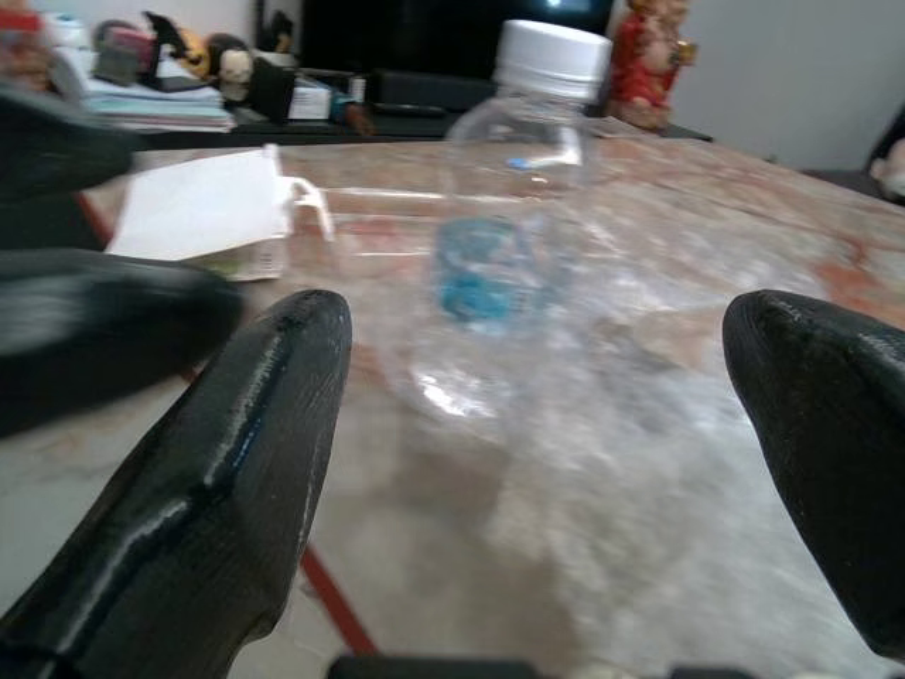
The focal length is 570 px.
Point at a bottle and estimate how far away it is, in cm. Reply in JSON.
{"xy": [516, 163], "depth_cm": 16.5}
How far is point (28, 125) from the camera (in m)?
0.131
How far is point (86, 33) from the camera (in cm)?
113.4
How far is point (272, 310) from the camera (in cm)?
8.5
